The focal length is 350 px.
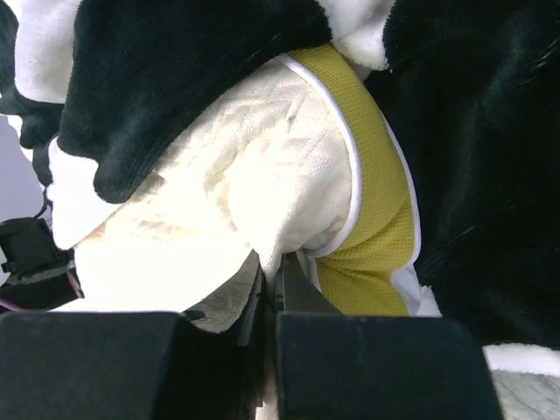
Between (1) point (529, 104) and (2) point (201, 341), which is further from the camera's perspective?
(1) point (529, 104)

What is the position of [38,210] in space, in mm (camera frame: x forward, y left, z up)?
(794, 582, -5)

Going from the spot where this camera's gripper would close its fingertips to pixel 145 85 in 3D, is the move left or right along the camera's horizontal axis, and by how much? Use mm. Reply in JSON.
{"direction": "left", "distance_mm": 48}

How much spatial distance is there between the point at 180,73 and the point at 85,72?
0.162ft

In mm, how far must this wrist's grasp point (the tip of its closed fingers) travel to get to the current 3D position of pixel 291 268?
39

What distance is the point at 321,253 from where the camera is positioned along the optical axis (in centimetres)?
11.8

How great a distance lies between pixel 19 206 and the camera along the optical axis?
755mm

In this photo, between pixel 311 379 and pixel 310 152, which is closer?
pixel 311 379

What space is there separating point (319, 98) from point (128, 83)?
7.8cm

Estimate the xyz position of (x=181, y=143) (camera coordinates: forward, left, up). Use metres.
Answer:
(0.141, 0.043, 0.026)

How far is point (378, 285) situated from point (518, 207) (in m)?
0.056

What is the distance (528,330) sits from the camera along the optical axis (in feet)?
0.427

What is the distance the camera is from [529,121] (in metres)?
0.109

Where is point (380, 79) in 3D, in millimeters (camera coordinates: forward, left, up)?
(123, -34, 47)

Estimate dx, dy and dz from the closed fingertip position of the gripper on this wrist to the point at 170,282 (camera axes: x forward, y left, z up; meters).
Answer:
(0.039, 0.059, -0.022)

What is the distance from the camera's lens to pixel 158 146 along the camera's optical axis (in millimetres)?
144

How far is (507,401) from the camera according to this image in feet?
0.532

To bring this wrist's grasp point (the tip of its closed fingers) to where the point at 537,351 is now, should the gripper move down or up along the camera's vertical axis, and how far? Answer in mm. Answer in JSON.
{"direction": "down", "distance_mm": 38}

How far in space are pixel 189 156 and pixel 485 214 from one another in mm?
115

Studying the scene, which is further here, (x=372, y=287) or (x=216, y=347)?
(x=372, y=287)

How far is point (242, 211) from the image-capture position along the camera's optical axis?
0.124 meters

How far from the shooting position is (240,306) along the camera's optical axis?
80mm

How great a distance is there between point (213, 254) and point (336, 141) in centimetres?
8.6

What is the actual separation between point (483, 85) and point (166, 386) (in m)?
0.126

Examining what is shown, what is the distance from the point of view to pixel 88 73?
139 mm
